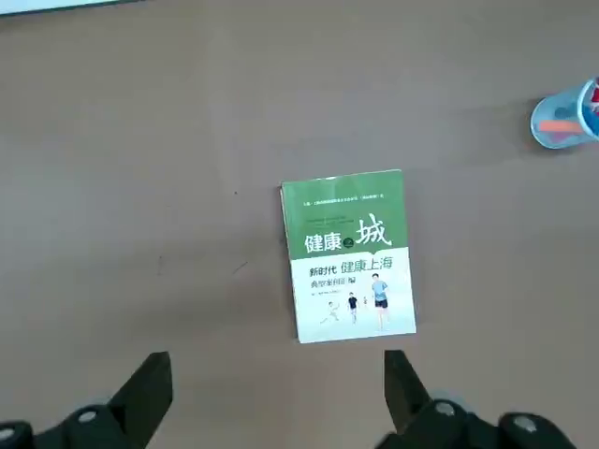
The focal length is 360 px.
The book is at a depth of 20.6 inches.
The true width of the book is 6.8 inches.
